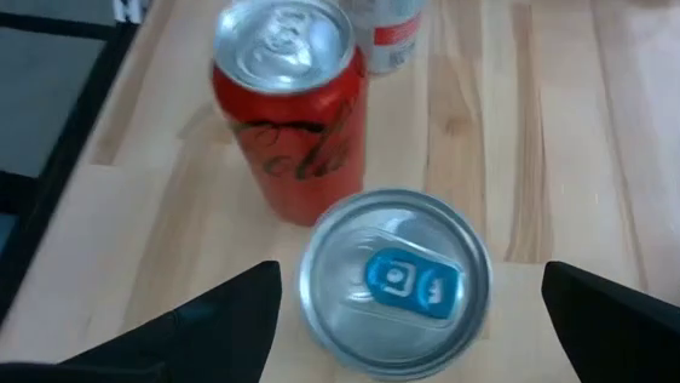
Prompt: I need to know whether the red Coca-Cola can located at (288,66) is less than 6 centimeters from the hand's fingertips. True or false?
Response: false

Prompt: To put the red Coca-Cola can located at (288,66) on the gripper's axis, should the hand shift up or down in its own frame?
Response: up

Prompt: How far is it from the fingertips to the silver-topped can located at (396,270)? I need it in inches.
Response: about 0.4 inches

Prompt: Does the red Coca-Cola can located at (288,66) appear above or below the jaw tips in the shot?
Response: above

